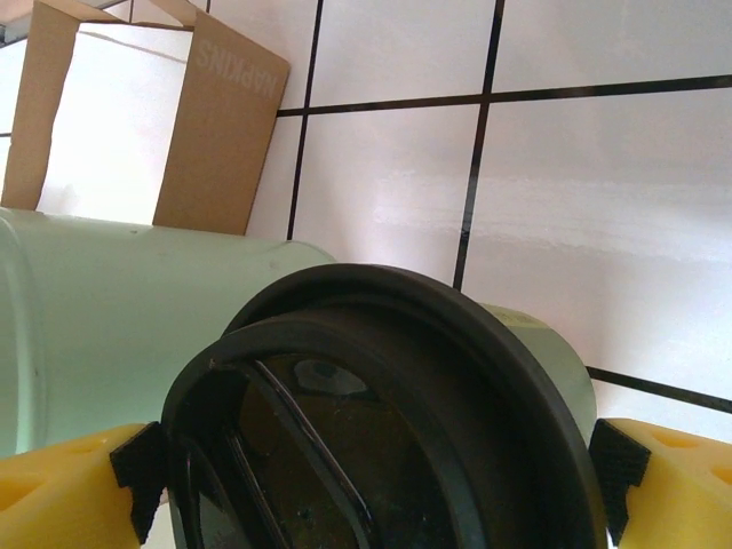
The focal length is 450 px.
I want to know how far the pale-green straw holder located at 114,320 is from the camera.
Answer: 4.9 inches
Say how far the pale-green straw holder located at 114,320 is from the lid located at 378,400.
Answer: 3.7 inches
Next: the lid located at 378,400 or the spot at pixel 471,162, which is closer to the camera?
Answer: The lid located at 378,400
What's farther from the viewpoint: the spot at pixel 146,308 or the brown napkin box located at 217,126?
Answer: The brown napkin box located at 217,126
